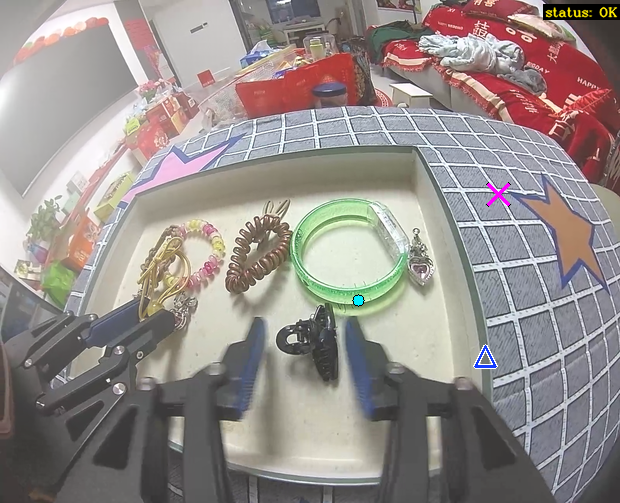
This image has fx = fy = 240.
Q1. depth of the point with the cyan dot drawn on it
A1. Approximately 132mm

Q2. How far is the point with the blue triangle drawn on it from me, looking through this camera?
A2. Approximately 78mm

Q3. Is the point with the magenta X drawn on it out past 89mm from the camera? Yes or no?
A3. Yes

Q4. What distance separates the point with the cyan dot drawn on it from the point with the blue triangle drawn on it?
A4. Approximately 77mm

